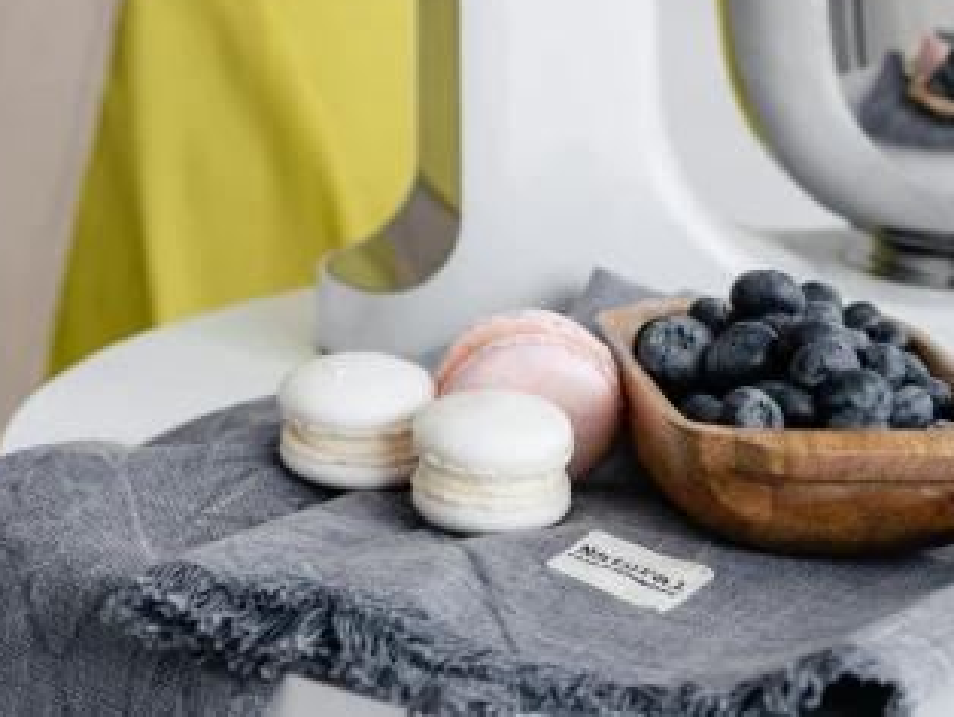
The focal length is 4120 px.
the white macaron at 493,463 est. width (centimeters): 4.7
the macaron at 542,375 long side (centimeters): 5.2
Distance (the fabric tag on napkin at 630,572, the macaron at 542,375) (centimeters): 9.5
